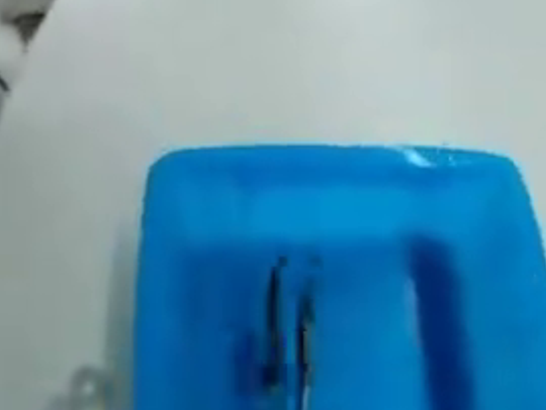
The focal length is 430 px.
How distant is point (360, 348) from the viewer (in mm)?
153

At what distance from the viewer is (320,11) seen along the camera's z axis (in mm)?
256

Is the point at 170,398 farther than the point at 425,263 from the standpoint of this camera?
No

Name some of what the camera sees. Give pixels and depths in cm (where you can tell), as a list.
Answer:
- thin black metal tweezers (302, 340)
- blue rectangular plastic container (462, 303): 15.5 cm

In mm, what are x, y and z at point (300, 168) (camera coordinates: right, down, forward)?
(9, -11, 135)

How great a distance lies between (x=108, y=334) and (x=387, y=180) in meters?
0.120

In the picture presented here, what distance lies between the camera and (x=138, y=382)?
3.84 inches

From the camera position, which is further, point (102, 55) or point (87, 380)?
point (102, 55)

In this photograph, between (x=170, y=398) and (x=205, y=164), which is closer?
(x=170, y=398)

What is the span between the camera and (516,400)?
0.115 m

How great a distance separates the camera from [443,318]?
0.513ft

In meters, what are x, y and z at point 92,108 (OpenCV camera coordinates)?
(-0.096, -0.053, 0.211)

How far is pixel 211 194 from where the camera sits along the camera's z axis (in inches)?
5.64

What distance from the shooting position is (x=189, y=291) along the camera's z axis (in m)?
0.153

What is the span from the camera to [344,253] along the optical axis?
0.171 meters

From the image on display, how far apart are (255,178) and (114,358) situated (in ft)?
0.289

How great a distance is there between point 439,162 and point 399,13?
0.174 metres

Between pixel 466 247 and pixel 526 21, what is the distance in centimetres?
24.1
